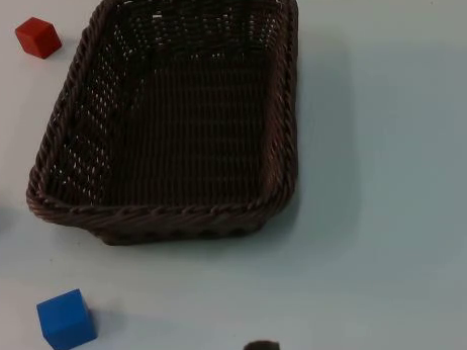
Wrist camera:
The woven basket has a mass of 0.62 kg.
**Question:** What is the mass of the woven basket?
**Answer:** The woven basket has a mass of 0.62 kg.

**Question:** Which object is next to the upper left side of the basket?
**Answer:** The red cube

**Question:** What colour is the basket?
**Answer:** Dark brown

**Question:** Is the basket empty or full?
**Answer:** Empty

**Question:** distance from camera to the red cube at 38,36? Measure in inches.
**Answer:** I'd estimate 25.1 in.

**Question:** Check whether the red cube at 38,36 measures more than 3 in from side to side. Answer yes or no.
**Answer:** No

